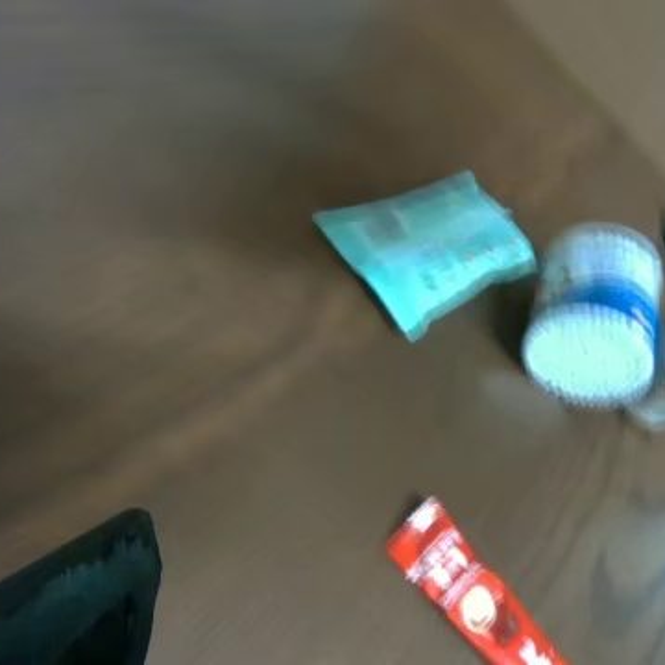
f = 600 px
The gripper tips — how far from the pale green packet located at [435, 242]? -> Around 27.6 cm to the pale green packet located at [435, 242].
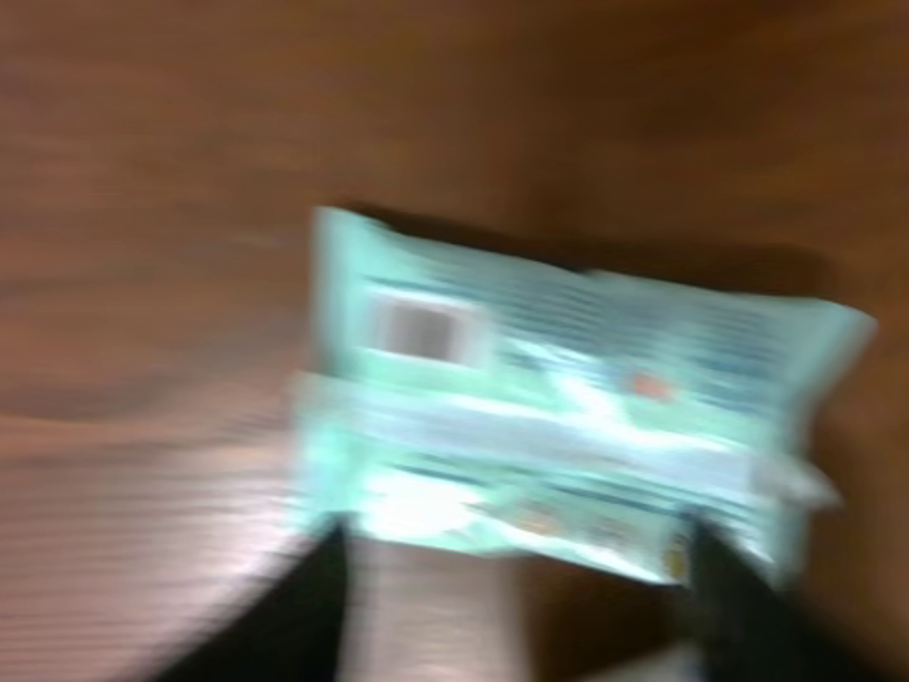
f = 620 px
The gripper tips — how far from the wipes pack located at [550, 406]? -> Around 5.6 cm to the wipes pack located at [550, 406].
